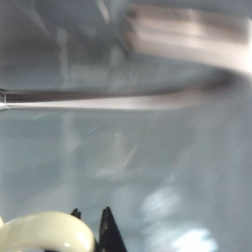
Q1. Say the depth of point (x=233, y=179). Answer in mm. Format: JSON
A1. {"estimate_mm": 353}

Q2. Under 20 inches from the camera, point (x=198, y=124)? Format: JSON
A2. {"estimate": true}

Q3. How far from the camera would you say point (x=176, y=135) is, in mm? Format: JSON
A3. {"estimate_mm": 347}

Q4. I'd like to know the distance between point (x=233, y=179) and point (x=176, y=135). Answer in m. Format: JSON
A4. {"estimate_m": 0.103}

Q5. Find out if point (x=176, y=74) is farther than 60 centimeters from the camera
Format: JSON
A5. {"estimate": false}

